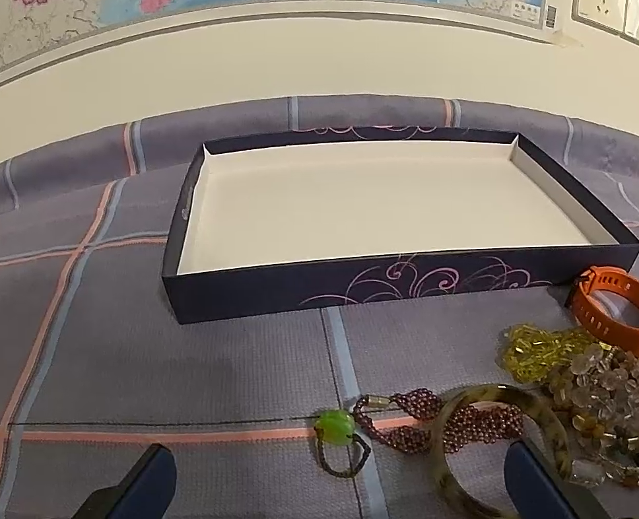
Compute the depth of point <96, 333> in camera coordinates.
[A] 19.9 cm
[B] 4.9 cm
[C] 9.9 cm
A
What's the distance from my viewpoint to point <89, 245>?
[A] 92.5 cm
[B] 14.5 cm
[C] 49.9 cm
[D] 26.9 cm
D
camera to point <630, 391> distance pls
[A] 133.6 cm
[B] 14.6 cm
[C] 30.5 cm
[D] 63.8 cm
B
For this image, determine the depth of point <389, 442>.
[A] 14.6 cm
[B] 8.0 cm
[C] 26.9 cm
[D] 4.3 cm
A
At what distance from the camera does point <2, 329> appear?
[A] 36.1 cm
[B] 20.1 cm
B
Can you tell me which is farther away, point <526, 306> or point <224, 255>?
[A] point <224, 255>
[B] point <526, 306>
A
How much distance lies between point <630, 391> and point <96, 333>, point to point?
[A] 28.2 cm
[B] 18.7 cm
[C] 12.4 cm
A
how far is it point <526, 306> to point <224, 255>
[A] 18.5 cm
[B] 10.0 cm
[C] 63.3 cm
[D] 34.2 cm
A
